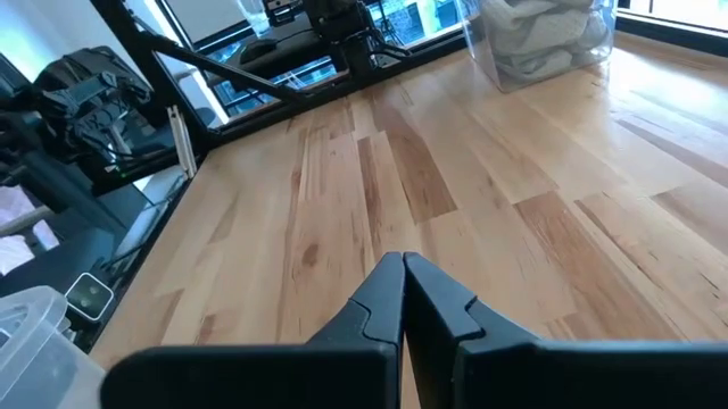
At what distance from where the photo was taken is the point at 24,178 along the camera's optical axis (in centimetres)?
61.8

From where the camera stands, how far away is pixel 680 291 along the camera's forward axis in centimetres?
22.0

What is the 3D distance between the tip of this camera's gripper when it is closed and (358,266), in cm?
23.0

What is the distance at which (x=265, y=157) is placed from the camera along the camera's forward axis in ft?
2.070

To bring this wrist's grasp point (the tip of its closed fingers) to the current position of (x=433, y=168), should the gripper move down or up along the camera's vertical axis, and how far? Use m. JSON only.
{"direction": "up", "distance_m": 0.061}

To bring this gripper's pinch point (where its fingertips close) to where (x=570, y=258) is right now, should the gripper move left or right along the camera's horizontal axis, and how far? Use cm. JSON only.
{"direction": "right", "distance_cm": 13.3}

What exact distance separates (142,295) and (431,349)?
17.97 inches

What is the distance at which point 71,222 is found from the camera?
173.4 cm

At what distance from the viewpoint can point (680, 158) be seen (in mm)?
299

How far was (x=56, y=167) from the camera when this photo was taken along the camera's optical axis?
0.690m

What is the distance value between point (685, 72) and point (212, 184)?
0.656 meters

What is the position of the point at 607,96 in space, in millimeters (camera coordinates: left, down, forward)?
(-263, -123, 407)

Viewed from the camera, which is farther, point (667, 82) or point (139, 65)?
point (139, 65)

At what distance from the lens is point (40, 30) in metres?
2.509

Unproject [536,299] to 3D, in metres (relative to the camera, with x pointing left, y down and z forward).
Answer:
(-0.112, 0.063, 0.249)

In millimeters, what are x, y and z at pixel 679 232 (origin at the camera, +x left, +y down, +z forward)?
(-210, 18, 249)

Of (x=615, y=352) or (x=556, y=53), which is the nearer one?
(x=615, y=352)

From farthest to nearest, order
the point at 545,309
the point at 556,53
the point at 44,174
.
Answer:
the point at 44,174 > the point at 556,53 > the point at 545,309

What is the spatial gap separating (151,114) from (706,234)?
1028 millimetres

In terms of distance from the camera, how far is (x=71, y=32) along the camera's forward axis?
8.668 feet

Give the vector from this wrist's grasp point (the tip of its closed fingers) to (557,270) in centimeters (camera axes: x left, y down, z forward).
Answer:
(-12.2, 2.8, 15.1)

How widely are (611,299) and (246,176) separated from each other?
1.701ft

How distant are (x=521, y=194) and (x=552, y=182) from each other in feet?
0.098

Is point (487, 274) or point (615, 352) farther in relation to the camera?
point (487, 274)

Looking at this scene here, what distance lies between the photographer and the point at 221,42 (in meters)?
3.188

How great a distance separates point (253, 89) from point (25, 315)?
2.003 feet

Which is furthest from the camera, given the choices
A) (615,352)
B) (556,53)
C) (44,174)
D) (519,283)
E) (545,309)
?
(44,174)
